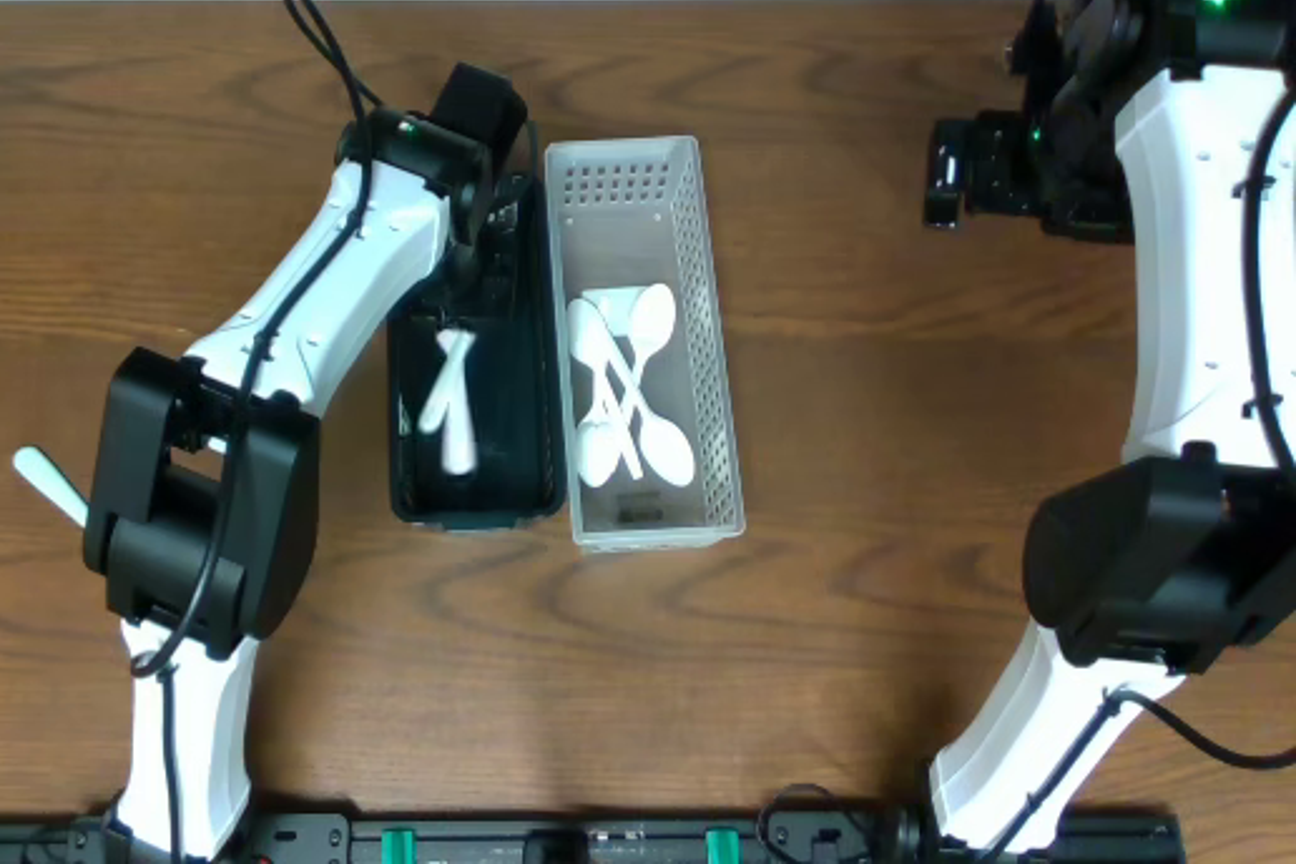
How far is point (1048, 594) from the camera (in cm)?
53.3
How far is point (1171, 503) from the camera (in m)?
0.451
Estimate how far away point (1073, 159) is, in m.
0.624
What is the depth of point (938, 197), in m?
0.718
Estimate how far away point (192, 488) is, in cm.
54.0
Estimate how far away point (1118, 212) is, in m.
0.678
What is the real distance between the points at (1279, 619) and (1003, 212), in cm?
28.4
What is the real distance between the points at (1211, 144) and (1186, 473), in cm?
14.9
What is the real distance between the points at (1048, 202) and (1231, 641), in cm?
27.8
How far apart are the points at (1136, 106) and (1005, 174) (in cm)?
16.7
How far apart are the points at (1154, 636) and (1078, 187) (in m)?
0.263
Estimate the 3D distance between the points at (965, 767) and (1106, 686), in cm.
13.3
